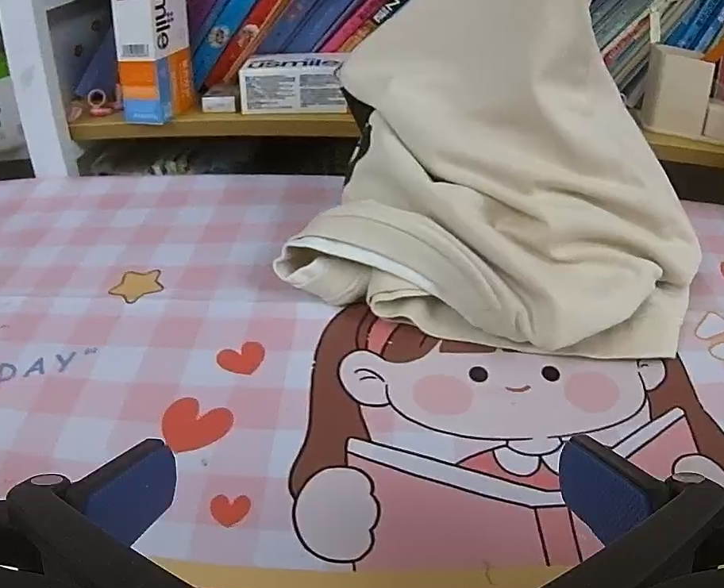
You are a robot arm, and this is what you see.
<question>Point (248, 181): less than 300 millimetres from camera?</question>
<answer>No.</answer>
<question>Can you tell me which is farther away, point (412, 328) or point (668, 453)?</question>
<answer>point (412, 328)</answer>
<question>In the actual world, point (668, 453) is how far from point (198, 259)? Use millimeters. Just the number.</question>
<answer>292</answer>
